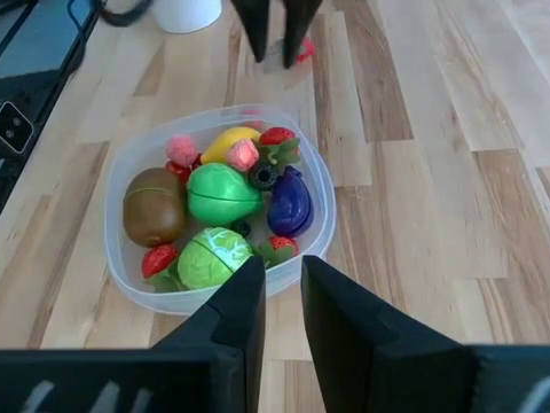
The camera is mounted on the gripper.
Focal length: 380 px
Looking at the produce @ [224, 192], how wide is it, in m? Approx. 0.058 m
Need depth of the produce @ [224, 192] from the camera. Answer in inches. Approx. 11.1 in
